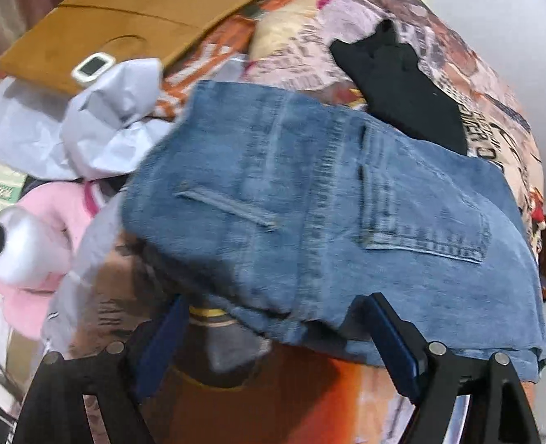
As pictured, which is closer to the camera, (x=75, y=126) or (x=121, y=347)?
(x=121, y=347)

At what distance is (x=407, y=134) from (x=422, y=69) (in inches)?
10.75

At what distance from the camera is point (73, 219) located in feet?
0.670

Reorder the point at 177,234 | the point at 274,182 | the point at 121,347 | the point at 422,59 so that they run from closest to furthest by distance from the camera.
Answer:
the point at 121,347
the point at 177,234
the point at 274,182
the point at 422,59

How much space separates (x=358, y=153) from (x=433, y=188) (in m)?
0.071

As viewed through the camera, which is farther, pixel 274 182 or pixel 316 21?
pixel 316 21

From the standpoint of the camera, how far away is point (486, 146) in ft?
0.995

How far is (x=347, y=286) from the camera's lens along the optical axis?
0.127 metres

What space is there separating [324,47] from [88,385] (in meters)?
0.369

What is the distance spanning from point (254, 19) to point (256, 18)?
9.4 cm

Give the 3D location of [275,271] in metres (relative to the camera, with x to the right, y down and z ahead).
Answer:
(0.001, 0.025, 0.126)

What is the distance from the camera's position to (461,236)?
0.148 m

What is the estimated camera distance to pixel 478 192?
0.666 ft

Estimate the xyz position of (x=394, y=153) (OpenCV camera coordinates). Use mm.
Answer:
(102, -58, 189)

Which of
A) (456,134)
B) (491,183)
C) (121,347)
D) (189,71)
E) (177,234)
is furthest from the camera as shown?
(456,134)

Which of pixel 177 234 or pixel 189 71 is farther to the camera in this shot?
pixel 189 71

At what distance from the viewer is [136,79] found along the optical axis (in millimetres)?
194

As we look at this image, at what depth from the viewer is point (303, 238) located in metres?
0.136

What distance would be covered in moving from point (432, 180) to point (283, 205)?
0.139m

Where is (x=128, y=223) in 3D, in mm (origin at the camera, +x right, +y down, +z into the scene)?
(-77, 0, 119)

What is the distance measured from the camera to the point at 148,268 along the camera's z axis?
0.167m

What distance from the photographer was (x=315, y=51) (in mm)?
241

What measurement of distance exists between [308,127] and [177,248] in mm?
127
